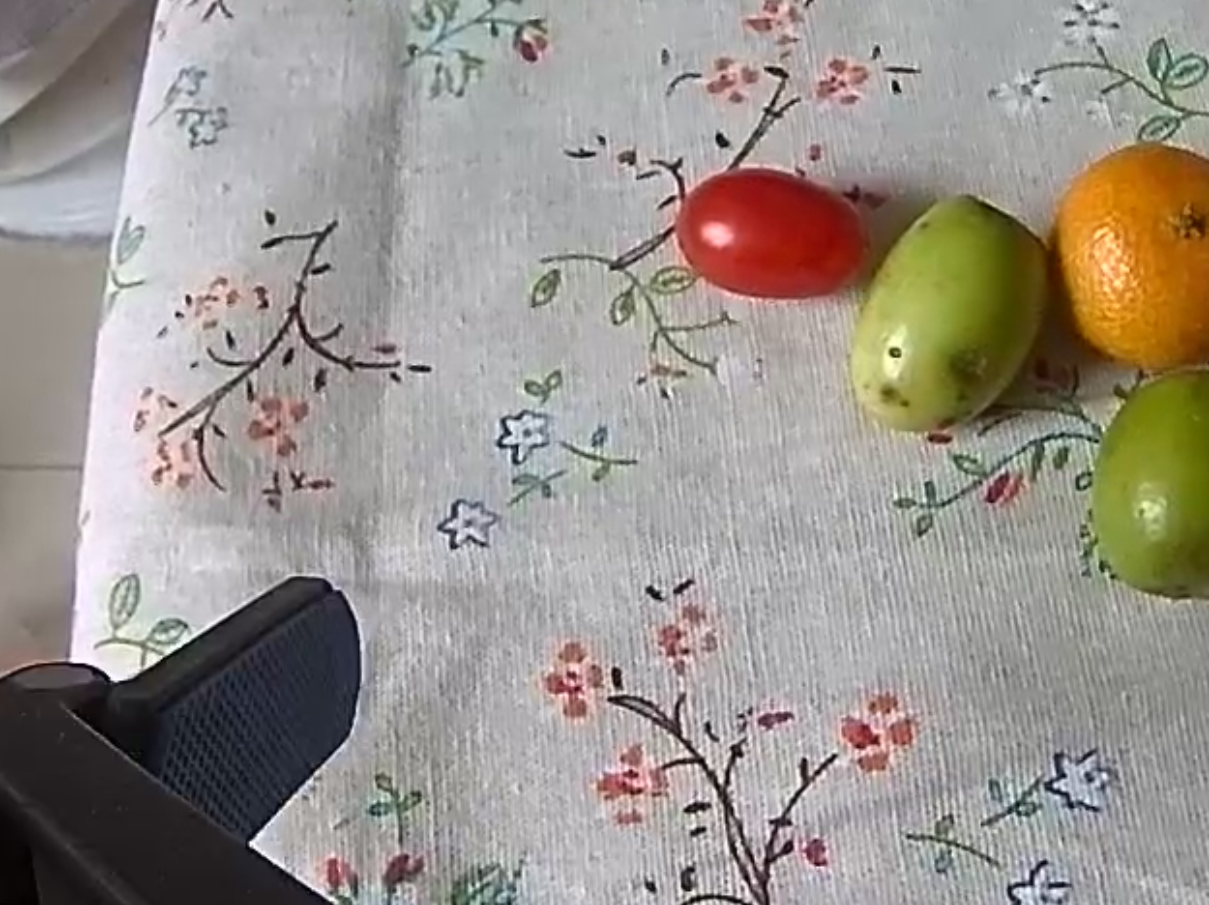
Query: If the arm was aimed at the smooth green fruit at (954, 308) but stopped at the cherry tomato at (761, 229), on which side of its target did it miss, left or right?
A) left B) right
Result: A) left
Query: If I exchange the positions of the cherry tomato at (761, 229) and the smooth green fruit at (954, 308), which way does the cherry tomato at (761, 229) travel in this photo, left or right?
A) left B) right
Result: B) right
